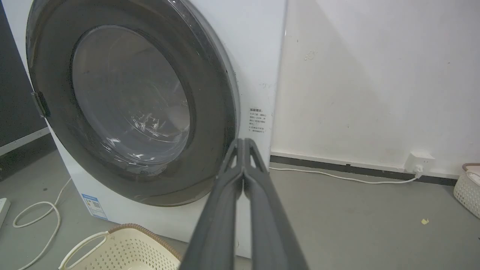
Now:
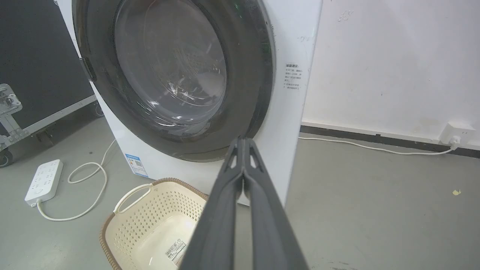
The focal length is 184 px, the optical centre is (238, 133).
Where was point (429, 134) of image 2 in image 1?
[394, 163]
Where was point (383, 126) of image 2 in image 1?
[351, 156]
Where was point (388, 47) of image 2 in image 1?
[350, 84]
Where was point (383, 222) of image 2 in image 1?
[359, 259]
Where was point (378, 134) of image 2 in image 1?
[348, 164]
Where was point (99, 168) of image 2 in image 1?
[51, 209]
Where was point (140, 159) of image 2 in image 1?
[98, 200]
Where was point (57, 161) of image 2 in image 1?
[4, 200]
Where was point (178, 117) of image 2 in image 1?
[140, 155]
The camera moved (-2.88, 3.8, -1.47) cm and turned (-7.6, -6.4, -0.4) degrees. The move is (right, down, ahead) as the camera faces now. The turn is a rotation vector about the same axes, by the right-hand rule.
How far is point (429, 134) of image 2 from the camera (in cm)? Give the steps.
In image 1: (394, 163)
Lens distortion: too large to triangulate
Depth by eye ≈ 81.3 cm
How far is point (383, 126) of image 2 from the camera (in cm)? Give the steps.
In image 1: (351, 156)
Lens distortion: small
With the camera's turn undone = (351, 156) rotated by (7.6, 6.4, 0.4) degrees = (380, 133)
Disparity in y = 133 - 126 = 7 px, too small to triangulate
Depth by eye ≈ 84.9 cm
